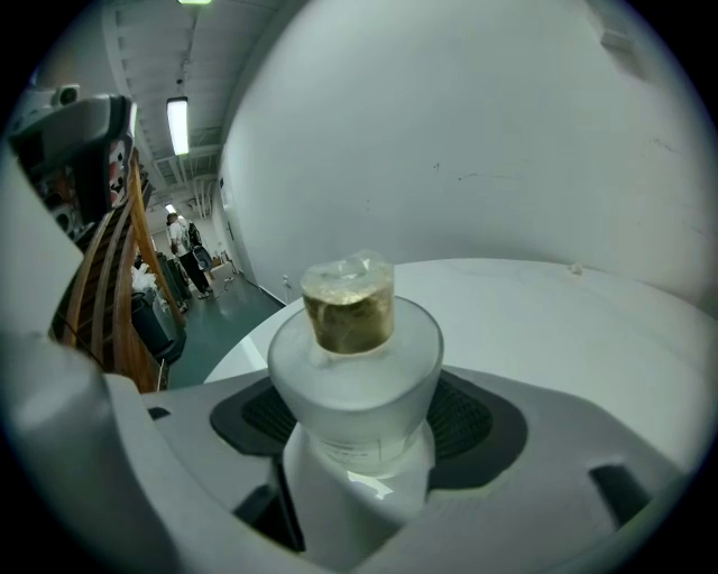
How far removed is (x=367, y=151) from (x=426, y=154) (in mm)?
210

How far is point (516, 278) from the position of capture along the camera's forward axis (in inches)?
9.18

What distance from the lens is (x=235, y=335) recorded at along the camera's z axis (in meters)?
1.53

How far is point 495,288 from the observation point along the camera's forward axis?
0.23 metres

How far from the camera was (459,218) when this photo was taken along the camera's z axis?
15.23 inches

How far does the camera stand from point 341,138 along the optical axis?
0.52 metres

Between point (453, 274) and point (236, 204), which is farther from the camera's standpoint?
point (236, 204)

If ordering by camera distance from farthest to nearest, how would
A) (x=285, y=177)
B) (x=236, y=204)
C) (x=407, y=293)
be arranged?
(x=236, y=204), (x=285, y=177), (x=407, y=293)

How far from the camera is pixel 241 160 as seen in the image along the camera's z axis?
1.34m

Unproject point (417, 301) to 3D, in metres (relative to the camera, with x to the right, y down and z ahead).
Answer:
(0.085, 0.025, 0.242)

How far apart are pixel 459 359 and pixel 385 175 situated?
21.04 inches

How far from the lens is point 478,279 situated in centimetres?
25.9

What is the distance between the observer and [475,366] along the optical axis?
0.13m

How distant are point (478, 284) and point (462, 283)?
2.6 cm

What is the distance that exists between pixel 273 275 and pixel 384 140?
5.530ft

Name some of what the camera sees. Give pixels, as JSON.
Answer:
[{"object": "small container", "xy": [353, 358]}]

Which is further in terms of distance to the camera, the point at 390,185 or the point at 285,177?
the point at 285,177

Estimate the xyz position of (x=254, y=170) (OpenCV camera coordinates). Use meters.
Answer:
(-0.929, -0.990, 1.178)
